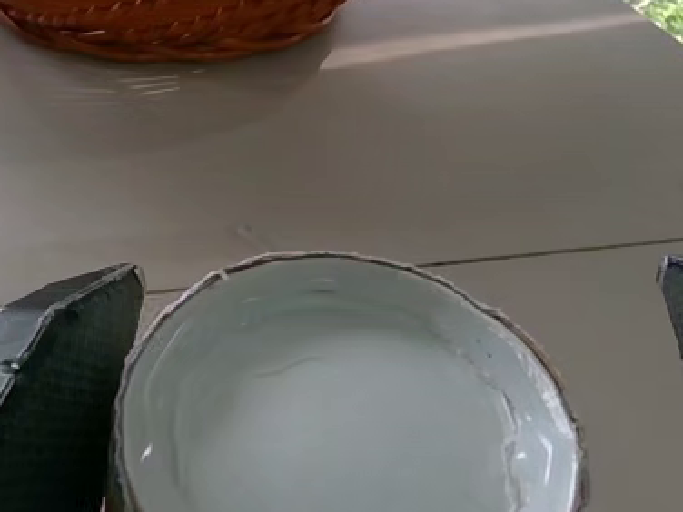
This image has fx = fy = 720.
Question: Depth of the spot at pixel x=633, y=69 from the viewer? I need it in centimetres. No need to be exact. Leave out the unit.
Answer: 34

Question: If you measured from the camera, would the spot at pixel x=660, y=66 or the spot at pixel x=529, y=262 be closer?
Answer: spot at pixel x=529, y=262

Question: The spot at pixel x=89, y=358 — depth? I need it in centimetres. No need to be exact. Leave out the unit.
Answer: 8

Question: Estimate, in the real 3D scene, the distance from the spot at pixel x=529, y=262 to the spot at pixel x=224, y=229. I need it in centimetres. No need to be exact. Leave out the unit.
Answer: 9

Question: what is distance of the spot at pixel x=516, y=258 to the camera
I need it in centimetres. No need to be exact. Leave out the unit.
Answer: 22

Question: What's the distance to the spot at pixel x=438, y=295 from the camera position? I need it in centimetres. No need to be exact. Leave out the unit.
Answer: 9

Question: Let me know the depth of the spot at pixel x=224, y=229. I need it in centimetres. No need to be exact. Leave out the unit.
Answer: 21

